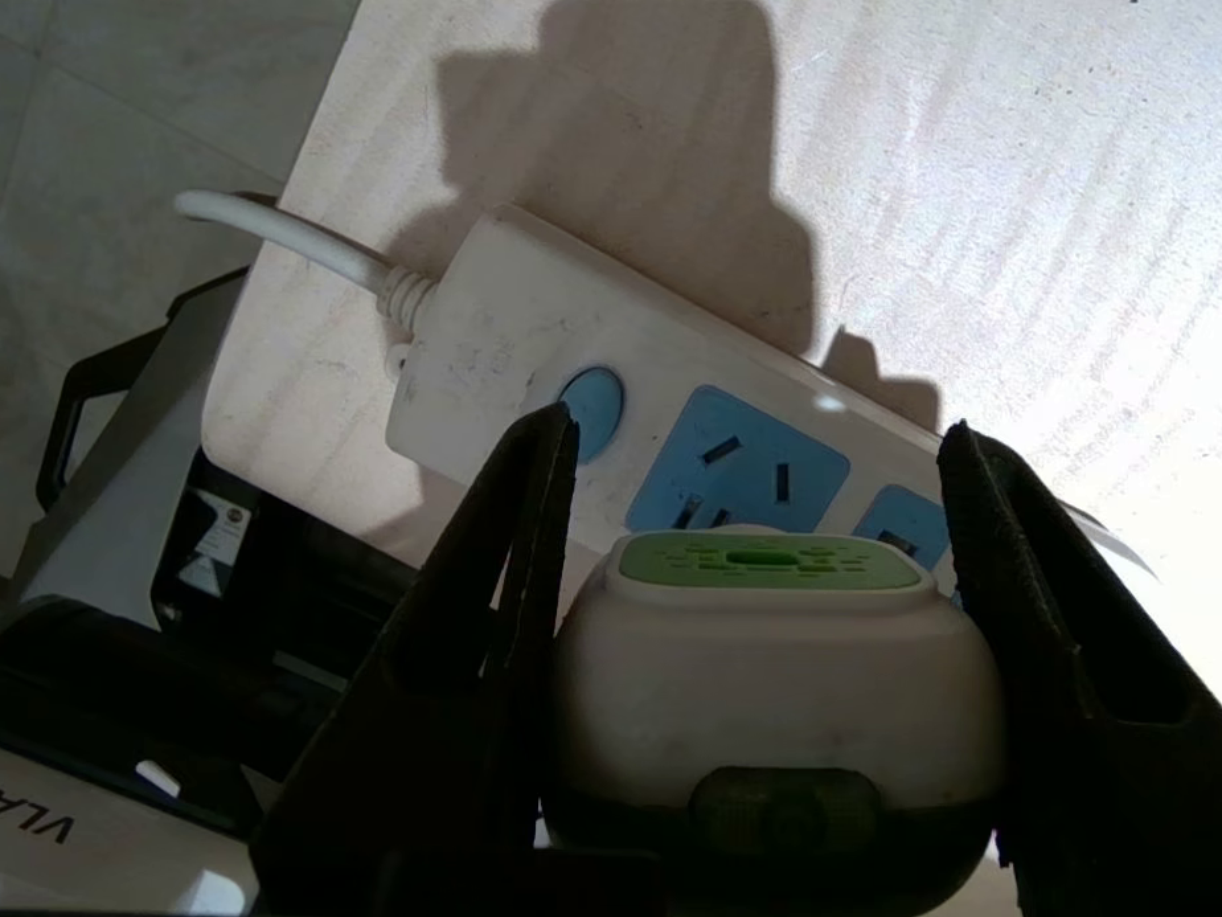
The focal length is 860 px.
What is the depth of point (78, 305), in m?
0.968
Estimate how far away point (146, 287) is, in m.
0.957
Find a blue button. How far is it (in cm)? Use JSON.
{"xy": [593, 397], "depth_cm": 16.8}
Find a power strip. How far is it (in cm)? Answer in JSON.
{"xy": [728, 437], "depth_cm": 17.0}
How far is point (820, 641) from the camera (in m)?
0.078
